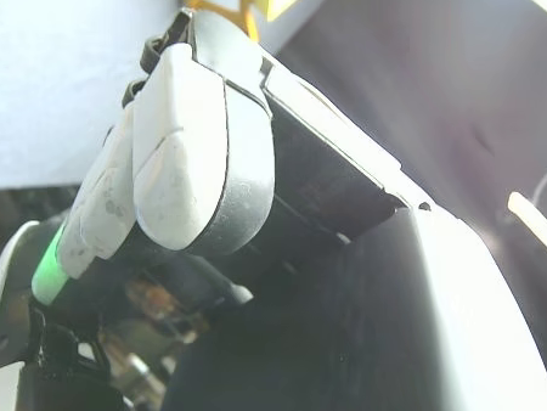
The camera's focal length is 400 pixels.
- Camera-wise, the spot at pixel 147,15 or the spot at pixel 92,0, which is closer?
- the spot at pixel 92,0
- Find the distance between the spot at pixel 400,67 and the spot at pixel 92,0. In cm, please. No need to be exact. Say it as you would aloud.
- seventy-two centimetres
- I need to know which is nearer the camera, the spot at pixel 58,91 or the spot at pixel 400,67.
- the spot at pixel 58,91
